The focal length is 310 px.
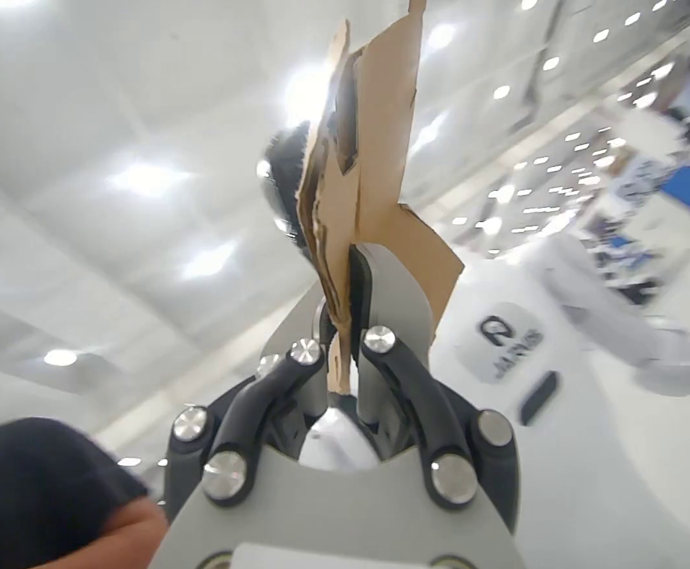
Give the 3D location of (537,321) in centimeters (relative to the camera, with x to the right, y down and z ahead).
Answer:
(20.4, 3.8, 33.2)

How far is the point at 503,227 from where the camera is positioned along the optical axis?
15.591ft

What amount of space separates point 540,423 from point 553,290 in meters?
0.224

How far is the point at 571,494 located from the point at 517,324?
0.601 ft

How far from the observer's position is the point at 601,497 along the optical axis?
12.92 inches

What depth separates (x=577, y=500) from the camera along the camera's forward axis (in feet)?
1.058

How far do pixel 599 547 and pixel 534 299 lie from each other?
0.265 meters

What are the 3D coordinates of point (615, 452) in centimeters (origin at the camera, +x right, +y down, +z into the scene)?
(30.2, 18.7, 34.6)

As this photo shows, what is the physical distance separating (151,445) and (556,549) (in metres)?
4.414

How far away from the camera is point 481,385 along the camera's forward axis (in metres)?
0.298

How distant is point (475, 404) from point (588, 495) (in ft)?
0.582

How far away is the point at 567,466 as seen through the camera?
31.9 centimetres

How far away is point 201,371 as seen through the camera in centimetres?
397.0

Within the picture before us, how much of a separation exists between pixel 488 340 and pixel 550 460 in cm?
13.3

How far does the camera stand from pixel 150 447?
357.4 cm

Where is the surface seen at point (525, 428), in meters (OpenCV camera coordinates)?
(0.175, 0.137, 0.304)

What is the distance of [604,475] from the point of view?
1.096 ft

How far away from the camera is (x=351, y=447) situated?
13.72 inches
